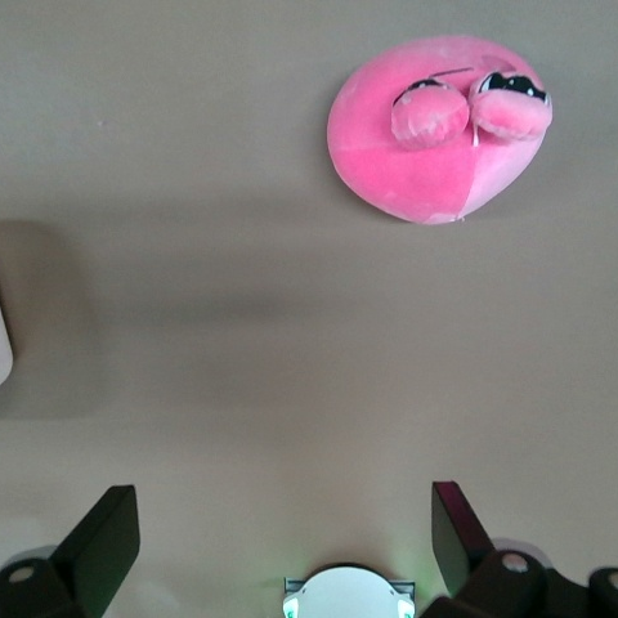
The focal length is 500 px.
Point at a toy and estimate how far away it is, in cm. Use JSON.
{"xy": [442, 119], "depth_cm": 31.2}
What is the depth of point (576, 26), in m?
0.461
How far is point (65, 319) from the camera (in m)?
0.595
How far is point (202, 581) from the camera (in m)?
0.730
